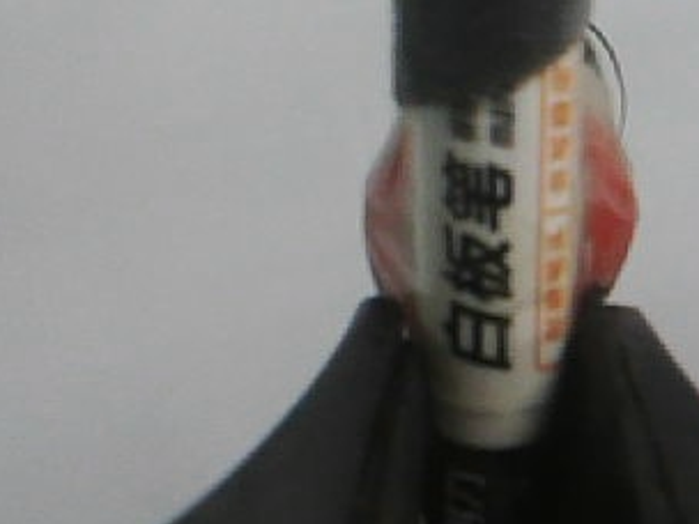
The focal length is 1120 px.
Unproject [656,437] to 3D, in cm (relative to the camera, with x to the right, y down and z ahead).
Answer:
(2.4, 1.4, 8.8)

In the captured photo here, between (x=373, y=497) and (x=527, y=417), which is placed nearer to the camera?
(x=373, y=497)

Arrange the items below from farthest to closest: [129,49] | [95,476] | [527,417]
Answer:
[95,476] > [129,49] > [527,417]

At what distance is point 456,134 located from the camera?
0.096 metres

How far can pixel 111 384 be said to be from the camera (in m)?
0.371

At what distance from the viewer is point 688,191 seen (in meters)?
0.415

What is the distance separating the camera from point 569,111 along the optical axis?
9.6cm

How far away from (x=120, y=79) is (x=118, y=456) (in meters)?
0.123

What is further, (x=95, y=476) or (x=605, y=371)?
(x=95, y=476)

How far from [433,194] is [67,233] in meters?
0.263

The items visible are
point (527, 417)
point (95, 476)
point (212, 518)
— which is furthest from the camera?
point (95, 476)

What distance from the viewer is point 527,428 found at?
0.109 metres

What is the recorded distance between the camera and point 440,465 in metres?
0.113

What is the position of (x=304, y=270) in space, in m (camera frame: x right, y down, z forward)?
(-0.014, 0.002, 0.377)

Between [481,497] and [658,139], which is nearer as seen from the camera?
[481,497]

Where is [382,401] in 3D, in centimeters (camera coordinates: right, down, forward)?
(0.3, 1.2, 9.8)

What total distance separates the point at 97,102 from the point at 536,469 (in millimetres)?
250

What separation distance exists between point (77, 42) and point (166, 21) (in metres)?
0.025

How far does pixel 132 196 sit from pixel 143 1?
5.9cm

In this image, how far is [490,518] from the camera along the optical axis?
0.375ft

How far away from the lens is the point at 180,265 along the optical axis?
362 mm

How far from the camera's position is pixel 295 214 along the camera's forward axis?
368 millimetres

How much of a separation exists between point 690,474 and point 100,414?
1.015ft
